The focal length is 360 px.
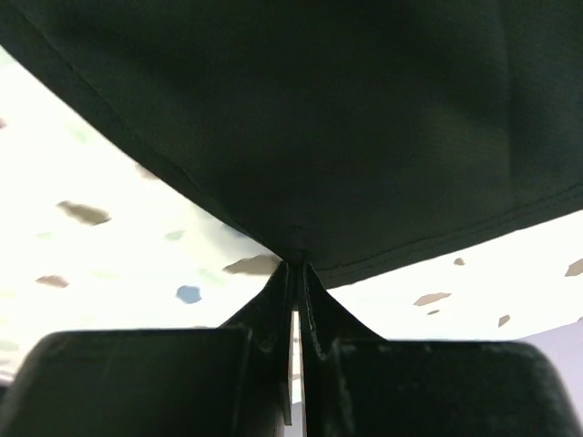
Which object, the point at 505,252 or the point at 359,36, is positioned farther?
the point at 505,252

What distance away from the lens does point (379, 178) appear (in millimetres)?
124

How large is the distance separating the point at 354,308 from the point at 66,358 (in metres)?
0.169

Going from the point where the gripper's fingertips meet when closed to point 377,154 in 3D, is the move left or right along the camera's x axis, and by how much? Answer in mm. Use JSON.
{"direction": "right", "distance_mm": 27}

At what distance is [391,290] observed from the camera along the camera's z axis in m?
0.182

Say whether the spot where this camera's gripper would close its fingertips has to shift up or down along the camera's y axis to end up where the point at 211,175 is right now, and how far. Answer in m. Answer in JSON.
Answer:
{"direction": "up", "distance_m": 0.033}

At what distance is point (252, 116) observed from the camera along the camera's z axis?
0.101 meters

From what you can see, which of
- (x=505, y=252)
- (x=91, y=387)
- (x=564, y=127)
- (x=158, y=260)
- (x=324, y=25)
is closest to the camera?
(x=91, y=387)

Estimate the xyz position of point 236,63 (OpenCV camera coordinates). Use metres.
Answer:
(-0.016, -0.040, 0.089)

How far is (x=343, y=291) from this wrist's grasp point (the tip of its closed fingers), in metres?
0.039

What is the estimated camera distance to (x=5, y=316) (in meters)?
0.154

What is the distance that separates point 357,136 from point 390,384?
8.9 cm

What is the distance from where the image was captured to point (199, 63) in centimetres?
8.8

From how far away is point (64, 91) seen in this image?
0.285 feet

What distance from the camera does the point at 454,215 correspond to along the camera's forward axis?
143mm

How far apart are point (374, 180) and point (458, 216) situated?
0.045 m

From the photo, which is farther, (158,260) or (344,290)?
(344,290)

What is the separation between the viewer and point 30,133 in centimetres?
9.4

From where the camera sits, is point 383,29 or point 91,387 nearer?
point 91,387

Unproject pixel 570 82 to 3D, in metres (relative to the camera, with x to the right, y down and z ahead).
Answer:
(0.080, -0.042, 0.105)

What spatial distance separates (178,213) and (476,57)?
103 millimetres

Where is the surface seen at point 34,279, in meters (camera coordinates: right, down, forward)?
(-0.104, 0.022, 0.139)

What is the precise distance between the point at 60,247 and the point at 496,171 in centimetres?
15.9

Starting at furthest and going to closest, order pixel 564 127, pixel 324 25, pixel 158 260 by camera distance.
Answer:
pixel 158 260 → pixel 564 127 → pixel 324 25

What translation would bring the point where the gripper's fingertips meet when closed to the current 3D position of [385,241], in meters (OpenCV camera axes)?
(0.037, -0.011, -0.001)

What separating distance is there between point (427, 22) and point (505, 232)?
0.103 metres

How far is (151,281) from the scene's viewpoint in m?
0.150
